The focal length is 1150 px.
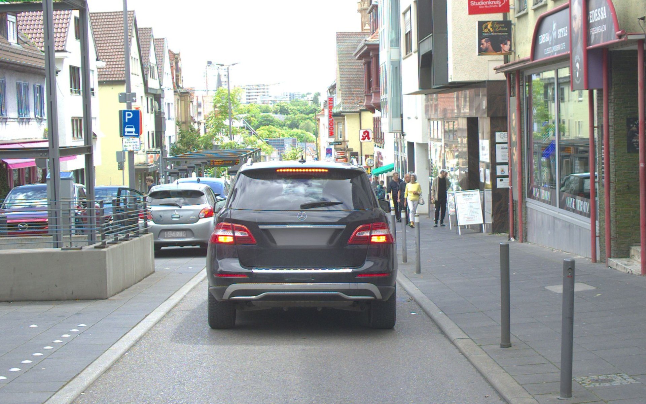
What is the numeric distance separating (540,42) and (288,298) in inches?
508

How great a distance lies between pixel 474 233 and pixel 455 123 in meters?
7.80

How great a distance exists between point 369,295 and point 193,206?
12473 millimetres

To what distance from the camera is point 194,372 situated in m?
9.34

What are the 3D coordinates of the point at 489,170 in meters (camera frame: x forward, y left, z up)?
(31.42, -4.59, 0.74)

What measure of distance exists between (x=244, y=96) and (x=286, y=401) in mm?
56011

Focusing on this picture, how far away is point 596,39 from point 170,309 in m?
7.26

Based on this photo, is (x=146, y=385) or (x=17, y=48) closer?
(x=146, y=385)

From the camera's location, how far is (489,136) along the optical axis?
29.0 meters

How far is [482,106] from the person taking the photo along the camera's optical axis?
97.3 feet

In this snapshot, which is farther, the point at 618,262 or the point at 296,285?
the point at 618,262

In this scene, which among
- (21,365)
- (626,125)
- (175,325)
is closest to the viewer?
(21,365)

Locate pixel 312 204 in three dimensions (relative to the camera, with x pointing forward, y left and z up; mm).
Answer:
(10880, 79, -57)

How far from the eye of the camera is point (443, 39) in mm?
28203

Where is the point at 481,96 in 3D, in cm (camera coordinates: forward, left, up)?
(2991, -417, 262)

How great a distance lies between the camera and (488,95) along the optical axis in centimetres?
2860

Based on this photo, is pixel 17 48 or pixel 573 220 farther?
pixel 17 48

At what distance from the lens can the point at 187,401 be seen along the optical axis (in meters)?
7.94

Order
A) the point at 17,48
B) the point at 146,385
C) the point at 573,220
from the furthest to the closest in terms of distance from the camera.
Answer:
the point at 17,48 → the point at 573,220 → the point at 146,385

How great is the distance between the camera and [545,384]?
8451mm

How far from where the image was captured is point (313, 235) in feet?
36.0

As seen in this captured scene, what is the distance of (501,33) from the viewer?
77.3 ft

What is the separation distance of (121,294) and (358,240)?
5097 millimetres
